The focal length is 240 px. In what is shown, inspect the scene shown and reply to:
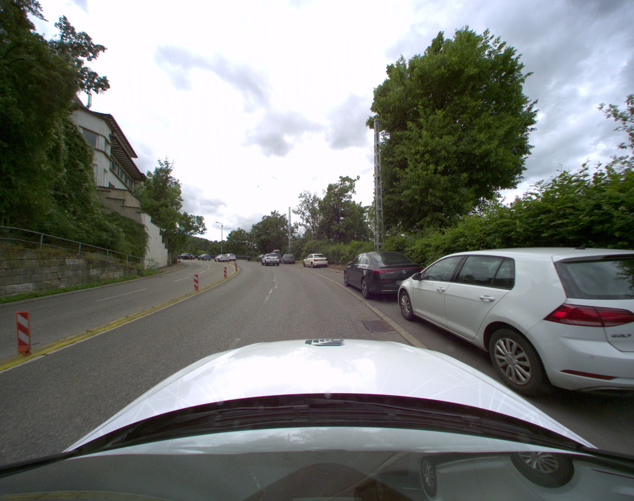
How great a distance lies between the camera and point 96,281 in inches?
514

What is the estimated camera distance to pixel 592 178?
410 cm

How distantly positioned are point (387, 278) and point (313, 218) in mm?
39793

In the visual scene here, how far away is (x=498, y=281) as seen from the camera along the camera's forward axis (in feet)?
8.92

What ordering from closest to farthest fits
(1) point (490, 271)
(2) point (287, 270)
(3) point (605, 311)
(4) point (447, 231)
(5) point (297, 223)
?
(3) point (605, 311)
(1) point (490, 271)
(4) point (447, 231)
(2) point (287, 270)
(5) point (297, 223)

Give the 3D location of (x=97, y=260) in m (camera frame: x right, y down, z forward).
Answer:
(-12.65, 0.62, 13.39)

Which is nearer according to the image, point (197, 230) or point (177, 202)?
point (197, 230)

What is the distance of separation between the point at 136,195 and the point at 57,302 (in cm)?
2129

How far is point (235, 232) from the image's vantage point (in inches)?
2677

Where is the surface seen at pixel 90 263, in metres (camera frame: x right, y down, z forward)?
(-12.60, 0.77, 12.94)

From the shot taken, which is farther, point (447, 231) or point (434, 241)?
point (434, 241)

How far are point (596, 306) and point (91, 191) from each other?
2300cm

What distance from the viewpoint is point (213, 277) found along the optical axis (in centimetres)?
1631

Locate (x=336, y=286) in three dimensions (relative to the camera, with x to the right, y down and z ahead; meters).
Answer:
(0.67, 1.65, 10.68)

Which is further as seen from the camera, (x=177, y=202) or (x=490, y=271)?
(x=177, y=202)

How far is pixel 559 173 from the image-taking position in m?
4.09

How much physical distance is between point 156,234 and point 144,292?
17.2 m

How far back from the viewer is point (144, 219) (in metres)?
20.9

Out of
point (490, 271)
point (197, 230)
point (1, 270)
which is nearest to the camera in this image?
point (490, 271)

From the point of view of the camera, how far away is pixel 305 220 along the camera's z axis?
45.9 meters

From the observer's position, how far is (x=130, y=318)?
228 inches

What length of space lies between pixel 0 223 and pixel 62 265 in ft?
8.96

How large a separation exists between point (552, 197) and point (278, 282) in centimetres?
1085
